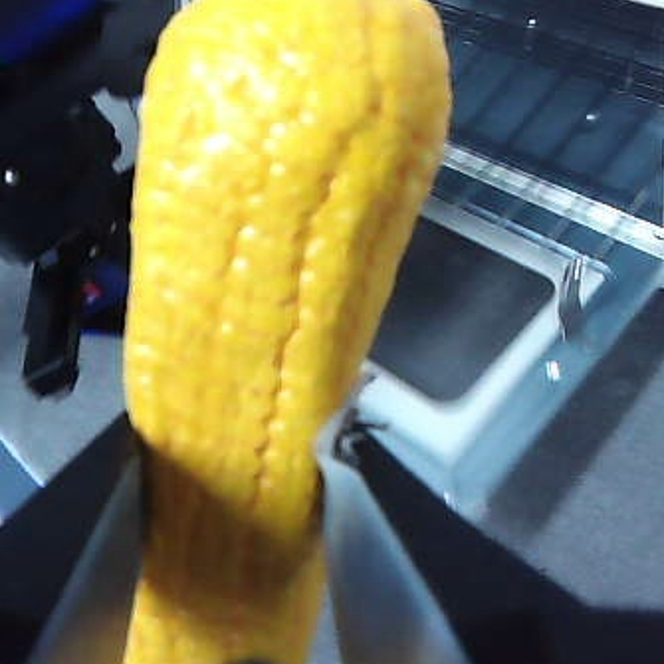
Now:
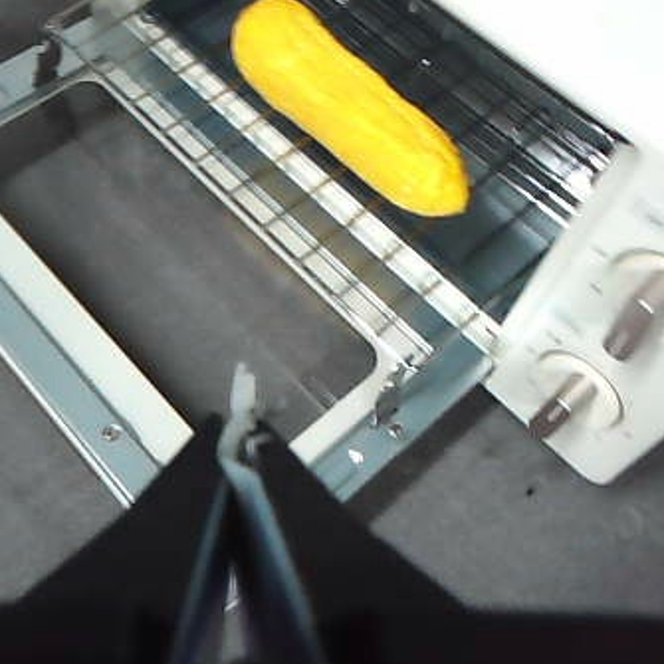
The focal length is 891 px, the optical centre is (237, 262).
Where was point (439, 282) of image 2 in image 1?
[590, 205]
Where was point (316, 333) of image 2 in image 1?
[497, 284]
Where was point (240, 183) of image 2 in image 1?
hidden
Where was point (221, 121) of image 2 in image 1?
hidden
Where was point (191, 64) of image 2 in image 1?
hidden
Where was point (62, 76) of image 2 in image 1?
hidden
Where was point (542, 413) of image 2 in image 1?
out of view
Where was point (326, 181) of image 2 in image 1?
[465, 153]
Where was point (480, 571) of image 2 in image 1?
out of view
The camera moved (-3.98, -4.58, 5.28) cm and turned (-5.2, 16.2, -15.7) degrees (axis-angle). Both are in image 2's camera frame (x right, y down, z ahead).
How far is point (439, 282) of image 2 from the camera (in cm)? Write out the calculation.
In image 1: (590, 205)
Lens distortion: small
With the camera's turn undone = (590, 205) rotated by (5.2, -16.2, 15.7) degrees = (338, 189)
Parallax in x = 338 - 439 = -101 px
Pixels from centre = 338 - 237 = 101 px
Depth = (focal length * move right - pixels from centre * move ahead) / parallax = (891 * (-3.98) - 101 * 5.28) / (-101) = (-3546.18 - 533.28) / (-101) = -4079.46 / (-101) = 40.4 cm
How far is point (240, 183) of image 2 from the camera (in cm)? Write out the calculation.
In image 1: hidden, so can't triangulate
Depth ≈ 46.8 cm
